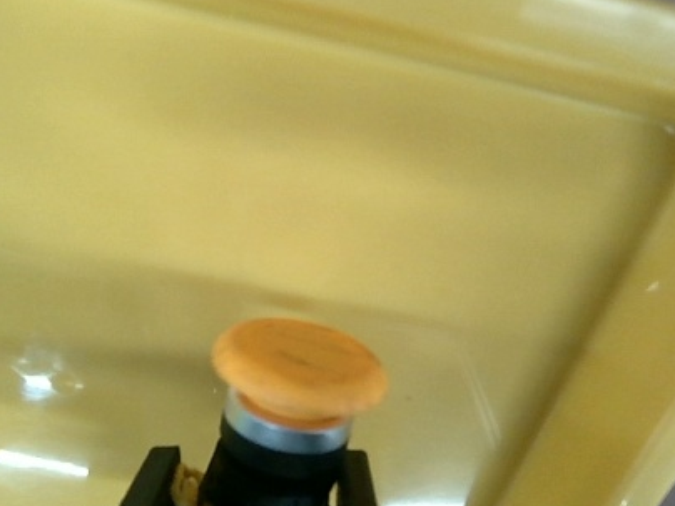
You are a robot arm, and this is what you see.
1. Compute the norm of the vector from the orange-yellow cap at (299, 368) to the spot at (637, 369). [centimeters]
approximately 9.2 centimeters
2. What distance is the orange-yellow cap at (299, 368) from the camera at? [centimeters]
approximately 14.3 centimeters
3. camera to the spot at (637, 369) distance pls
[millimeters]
approximately 173 millimeters
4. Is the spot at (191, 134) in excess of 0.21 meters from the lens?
no
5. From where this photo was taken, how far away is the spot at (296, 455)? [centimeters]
approximately 13.9 centimeters
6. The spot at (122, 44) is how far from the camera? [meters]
approximately 0.138 meters
